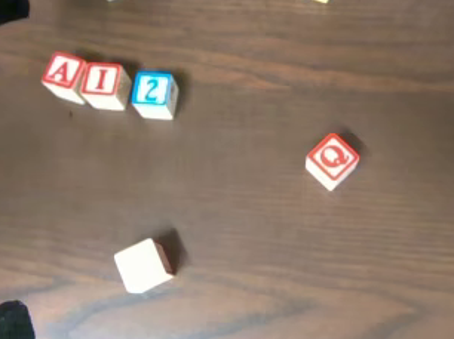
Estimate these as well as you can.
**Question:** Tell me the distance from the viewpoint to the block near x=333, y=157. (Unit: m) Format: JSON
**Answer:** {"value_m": 0.373}

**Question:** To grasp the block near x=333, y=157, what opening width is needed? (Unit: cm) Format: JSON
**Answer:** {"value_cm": 3.6}

